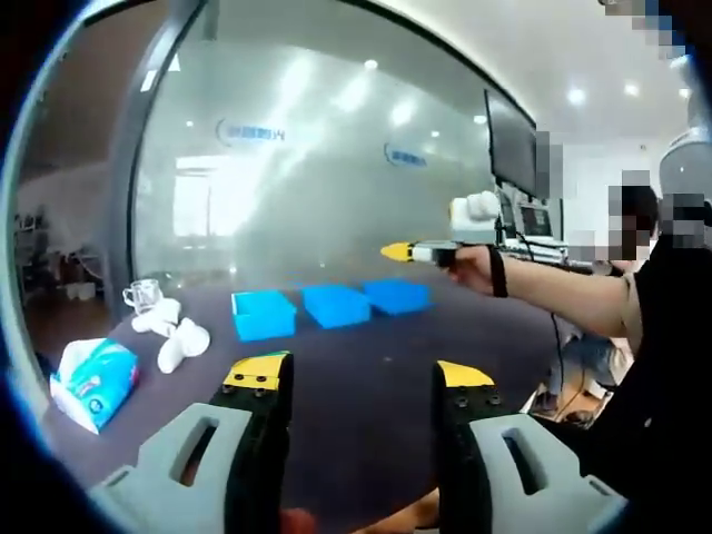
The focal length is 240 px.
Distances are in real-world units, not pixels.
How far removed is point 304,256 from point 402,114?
75.9 centimetres

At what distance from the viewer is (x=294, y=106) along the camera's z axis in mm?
680

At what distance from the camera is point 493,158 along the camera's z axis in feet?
2.26

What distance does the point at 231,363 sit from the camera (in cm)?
29.0

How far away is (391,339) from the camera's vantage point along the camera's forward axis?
410 mm

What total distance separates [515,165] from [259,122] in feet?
3.26

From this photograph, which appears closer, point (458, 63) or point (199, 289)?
point (199, 289)

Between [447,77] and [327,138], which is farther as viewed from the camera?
[447,77]

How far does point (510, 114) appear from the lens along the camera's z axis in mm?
762

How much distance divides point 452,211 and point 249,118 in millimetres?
694

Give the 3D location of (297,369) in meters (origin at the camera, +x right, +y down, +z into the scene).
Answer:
(-0.094, 0.161, 0.300)

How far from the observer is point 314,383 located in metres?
0.27

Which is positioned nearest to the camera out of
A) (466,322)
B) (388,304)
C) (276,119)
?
(466,322)

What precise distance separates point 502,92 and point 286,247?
90.31 inches

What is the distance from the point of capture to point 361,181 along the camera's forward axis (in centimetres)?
85.6

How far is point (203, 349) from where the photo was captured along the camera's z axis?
0.979 feet

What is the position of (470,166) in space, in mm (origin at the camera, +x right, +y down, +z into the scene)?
(622, -528, 1210)
